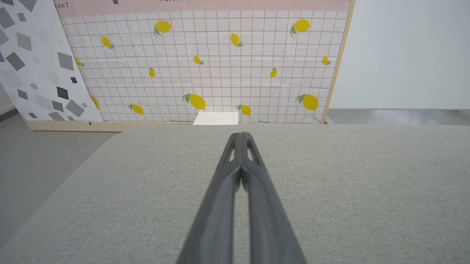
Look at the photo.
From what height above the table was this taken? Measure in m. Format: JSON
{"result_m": 0.230}
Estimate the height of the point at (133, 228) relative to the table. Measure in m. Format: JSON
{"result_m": 0.000}
